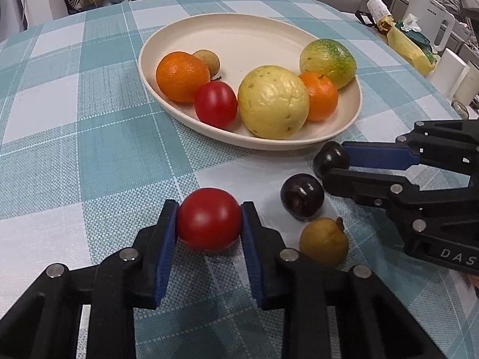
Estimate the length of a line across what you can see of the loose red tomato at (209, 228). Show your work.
Actual size ~ 3.0 cm
Edge pixels: (209, 187), (209, 252)
Size in pixels = 252 - 187 = 65 px
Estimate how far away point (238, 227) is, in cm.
10.9
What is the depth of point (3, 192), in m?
0.13
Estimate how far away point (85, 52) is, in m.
0.24
